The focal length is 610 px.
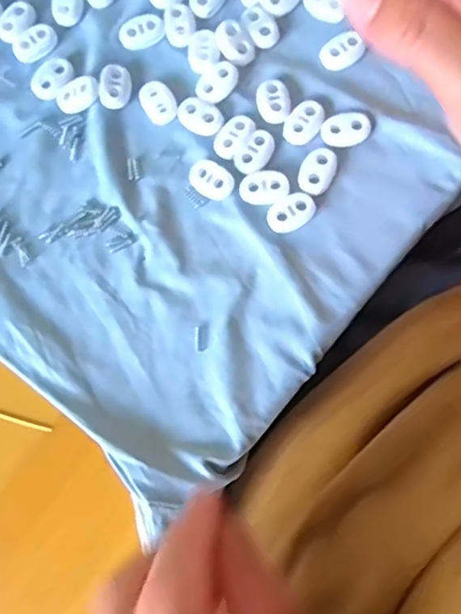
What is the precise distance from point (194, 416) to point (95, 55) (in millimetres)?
186

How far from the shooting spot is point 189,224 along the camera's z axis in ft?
0.95

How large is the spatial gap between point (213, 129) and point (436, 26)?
0.13 meters

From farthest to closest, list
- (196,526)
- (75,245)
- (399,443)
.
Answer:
(75,245) > (399,443) > (196,526)

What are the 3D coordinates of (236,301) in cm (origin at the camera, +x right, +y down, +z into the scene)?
(0.3, -0.2, 27.7)

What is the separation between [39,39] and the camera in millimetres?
318

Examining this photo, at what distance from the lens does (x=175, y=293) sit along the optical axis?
0.931ft

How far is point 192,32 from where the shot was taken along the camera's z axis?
30.7 centimetres

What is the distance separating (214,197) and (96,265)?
64 millimetres

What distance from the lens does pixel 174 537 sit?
0.18 m

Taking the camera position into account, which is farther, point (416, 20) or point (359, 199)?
point (359, 199)

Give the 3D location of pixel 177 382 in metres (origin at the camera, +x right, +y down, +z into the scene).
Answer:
(-0.024, 0.034, 0.274)

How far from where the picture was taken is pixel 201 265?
0.28 meters

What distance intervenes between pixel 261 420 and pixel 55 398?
9.2cm

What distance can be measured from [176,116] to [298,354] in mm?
130

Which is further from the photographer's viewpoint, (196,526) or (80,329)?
(80,329)

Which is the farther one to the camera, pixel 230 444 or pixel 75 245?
pixel 75 245

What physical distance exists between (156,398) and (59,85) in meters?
0.16

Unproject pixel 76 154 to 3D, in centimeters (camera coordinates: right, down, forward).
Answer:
(-7.5, -7.4, 30.6)

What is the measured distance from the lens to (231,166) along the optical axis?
0.952ft

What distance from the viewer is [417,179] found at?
10.92 inches

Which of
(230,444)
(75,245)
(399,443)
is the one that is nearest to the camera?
(399,443)

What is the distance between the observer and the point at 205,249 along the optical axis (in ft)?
0.94
